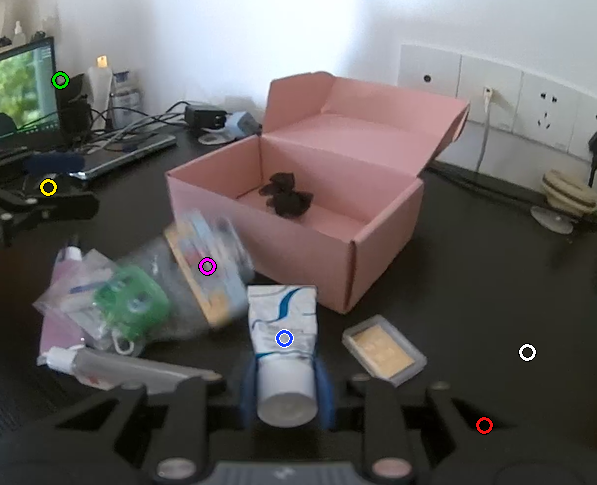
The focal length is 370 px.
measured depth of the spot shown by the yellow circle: 17 inches.
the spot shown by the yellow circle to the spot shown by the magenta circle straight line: 14 inches.
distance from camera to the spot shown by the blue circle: 5 inches.
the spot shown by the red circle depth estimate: 3 inches.
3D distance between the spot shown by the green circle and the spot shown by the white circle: 47 inches.
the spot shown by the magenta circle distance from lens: 9 inches.
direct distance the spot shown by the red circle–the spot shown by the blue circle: 3 inches.
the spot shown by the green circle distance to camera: 32 inches.
